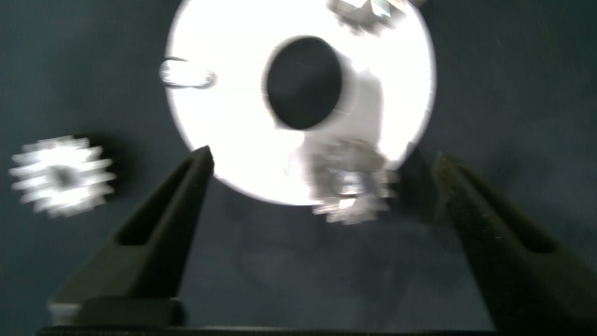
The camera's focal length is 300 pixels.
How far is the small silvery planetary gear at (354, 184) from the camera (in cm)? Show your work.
Physical size ~ 4.6 cm
Edges: (354, 140), (354, 223)
Apparent size = 223 - 140 = 83 px
Distance = focal length * physical size / apparent size = 300 * 4.6 / 83 = 16.6 cm
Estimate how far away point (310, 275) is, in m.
0.20
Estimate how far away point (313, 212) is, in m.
0.19
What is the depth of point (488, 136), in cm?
17.7
